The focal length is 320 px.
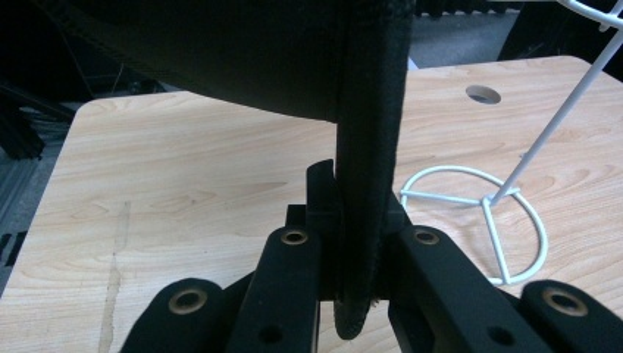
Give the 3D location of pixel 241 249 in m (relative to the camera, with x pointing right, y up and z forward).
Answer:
(-0.061, -0.063, 0.277)

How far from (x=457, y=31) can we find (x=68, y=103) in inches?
88.44

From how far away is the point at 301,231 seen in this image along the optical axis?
78 mm

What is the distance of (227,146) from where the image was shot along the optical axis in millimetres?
366

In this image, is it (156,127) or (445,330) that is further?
(156,127)

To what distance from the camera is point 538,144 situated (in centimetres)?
23.3

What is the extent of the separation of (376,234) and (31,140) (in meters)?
1.488

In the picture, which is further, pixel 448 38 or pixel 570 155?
pixel 448 38

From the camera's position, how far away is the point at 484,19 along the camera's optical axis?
2.315 m

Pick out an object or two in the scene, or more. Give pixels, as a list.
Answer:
- stitched edge band (363, 147)

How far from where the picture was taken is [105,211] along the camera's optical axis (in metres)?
0.298

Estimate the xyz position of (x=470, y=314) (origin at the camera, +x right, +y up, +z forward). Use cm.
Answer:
(2.6, -2.3, 5.3)

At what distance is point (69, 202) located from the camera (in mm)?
303

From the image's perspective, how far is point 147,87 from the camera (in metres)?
1.406

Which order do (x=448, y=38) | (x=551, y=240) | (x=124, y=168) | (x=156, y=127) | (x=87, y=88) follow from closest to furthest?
1. (x=551, y=240)
2. (x=124, y=168)
3. (x=156, y=127)
4. (x=87, y=88)
5. (x=448, y=38)

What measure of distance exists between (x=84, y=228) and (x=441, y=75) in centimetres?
50.4

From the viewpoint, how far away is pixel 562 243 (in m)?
0.297

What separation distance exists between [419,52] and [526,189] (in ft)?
5.851
